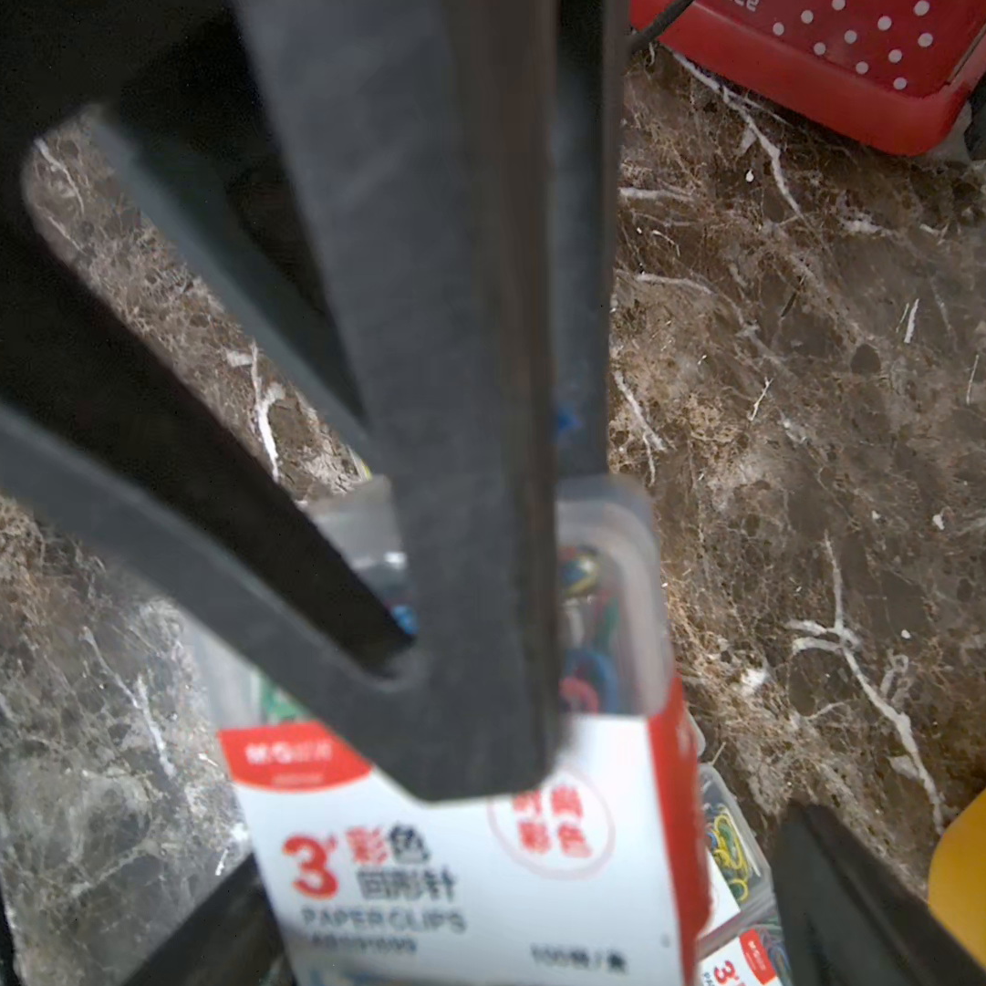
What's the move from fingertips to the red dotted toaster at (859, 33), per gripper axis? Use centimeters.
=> 14.9 centimetres to the right / 14.3 centimetres up / 30.8 centimetres forward
